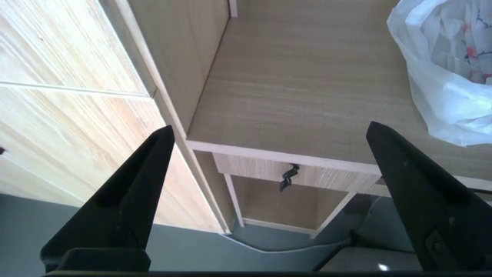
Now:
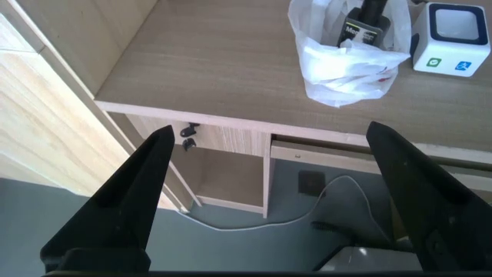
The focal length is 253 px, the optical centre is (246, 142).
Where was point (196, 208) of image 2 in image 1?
[238, 228]
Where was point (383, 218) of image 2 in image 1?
hidden
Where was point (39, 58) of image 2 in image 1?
[150, 101]
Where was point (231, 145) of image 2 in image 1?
[325, 182]
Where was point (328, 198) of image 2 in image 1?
[374, 216]
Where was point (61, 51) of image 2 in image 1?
[169, 92]
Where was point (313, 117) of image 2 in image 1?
[442, 160]
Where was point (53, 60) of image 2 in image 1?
[161, 102]
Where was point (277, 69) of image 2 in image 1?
[385, 101]
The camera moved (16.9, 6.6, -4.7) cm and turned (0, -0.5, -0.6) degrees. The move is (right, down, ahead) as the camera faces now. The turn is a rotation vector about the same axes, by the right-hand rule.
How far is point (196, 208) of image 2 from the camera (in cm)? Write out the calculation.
Match in image 1: (238, 228)
Lens distortion: small
Corrected for the turn = (238, 228) rotated by (0, 0.5, 0.6) degrees = (239, 228)
Shift in x = 239 - 196 = 43 px
Pixels from centre = 239 - 246 = -7 px
Depth = (focal length × move right - pixels from centre × move ahead) / shift = (253 × 16.9 - (-7) × (-4.7)) / 43 = (4275.7 - 32.9) / 43 = 4242.8 / 43 = 98.7 cm
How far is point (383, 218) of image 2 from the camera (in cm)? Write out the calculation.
Match in image 1: hidden, so can't triangulate
Depth by eye ≈ 92.1 cm
